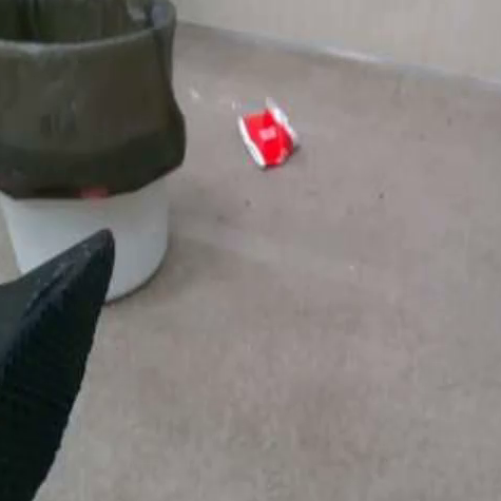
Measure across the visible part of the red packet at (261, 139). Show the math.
Real span ≈ 9.3 cm
Endpoints: (245, 147), (290, 126)
Span in the image = sqrt((290 - 245)^2 + (147 - 126)^2) = 50 px
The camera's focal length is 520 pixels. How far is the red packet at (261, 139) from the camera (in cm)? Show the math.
Depth = focal length * real span / span in the image = 520 * 9.3 / 50 = 96.7 cm
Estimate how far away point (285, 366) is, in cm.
59.6
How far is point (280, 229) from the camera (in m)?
0.808
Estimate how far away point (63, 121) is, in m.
0.535
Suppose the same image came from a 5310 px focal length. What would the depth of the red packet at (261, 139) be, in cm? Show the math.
Depth = focal length * real span / span in the image = 5310 * 9.3 / 50 = 987.7 cm
